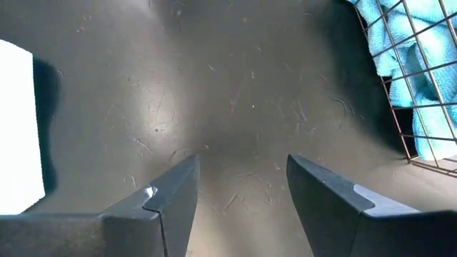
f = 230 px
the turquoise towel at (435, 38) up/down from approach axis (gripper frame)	Up 5.7 centimetres
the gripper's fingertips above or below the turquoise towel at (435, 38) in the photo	Below
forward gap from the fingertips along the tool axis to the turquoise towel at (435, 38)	8.9 centimetres
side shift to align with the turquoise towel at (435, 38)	Right 14.5 centimetres
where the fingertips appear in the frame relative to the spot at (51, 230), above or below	Above
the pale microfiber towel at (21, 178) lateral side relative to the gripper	Left
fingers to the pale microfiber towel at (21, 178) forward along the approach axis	6.4 centimetres
